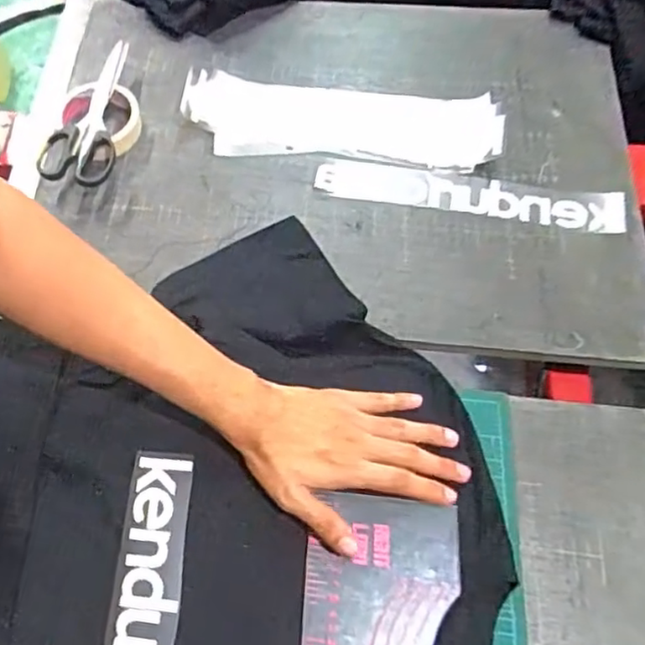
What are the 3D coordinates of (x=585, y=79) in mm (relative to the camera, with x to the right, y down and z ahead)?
(284, -271, 760)

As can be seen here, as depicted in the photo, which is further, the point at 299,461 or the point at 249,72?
the point at 249,72

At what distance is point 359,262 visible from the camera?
0.621 meters

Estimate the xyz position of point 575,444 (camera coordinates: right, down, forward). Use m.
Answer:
(0.203, 0.101, 0.561)

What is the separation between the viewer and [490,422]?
557mm

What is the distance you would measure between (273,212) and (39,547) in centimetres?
38.5

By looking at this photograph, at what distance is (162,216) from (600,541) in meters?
0.480

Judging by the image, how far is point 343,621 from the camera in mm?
474

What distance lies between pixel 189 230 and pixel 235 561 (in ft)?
1.066

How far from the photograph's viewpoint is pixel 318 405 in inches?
20.27

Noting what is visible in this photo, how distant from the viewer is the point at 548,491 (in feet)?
1.785

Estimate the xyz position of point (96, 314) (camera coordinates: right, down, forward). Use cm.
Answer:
(-15.9, -0.5, 41.7)

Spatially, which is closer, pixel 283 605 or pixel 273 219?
pixel 283 605

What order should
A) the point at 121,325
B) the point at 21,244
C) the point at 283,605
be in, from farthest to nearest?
the point at 283,605 → the point at 121,325 → the point at 21,244

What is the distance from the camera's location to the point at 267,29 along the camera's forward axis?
29.35 inches

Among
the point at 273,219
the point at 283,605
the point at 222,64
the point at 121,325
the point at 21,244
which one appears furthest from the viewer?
the point at 222,64

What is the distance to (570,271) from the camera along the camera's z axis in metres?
0.650

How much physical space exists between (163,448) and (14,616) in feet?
0.558

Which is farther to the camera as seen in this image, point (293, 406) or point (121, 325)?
point (293, 406)

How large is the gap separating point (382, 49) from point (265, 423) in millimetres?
488

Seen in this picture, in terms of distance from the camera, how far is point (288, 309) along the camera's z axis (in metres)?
0.588

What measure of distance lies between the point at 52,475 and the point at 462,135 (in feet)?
1.720

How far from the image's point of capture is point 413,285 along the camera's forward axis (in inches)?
24.42
